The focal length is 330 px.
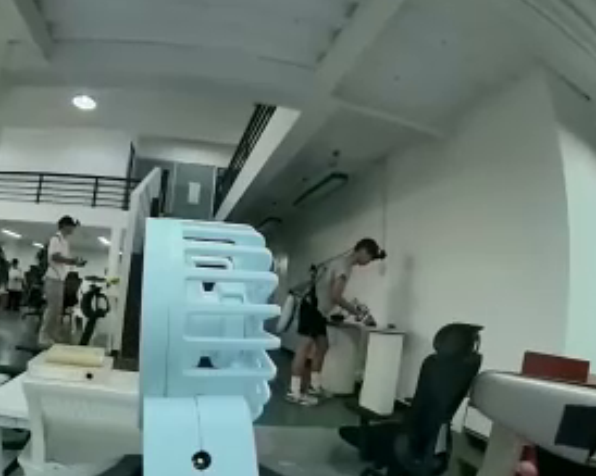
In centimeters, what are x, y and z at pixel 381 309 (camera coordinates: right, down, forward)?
(87.1, 70.8, 343.4)

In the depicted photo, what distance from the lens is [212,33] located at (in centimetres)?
205.1

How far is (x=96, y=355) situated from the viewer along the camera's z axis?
3.205 ft

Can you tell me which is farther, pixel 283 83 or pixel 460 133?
pixel 460 133

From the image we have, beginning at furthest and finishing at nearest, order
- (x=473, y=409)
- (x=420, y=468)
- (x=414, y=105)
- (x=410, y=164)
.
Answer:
(x=410, y=164), (x=414, y=105), (x=473, y=409), (x=420, y=468)

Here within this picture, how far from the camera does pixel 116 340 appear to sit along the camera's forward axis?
10.442 ft

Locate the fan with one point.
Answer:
(203,446)

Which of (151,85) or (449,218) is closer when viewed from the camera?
(151,85)

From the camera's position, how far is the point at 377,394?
2.629 meters

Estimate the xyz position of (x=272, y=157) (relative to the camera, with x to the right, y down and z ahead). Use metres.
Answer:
(-0.238, -0.838, 3.477)

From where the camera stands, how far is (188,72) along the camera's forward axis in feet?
6.867

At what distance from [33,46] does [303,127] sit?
212.5 cm

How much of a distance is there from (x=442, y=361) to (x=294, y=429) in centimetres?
114.5

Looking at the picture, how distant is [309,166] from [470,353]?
9.967ft

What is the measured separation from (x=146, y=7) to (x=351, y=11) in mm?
1225

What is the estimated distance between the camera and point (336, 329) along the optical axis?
3317 mm

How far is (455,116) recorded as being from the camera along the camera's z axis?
2.883 meters

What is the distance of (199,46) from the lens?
215.3cm
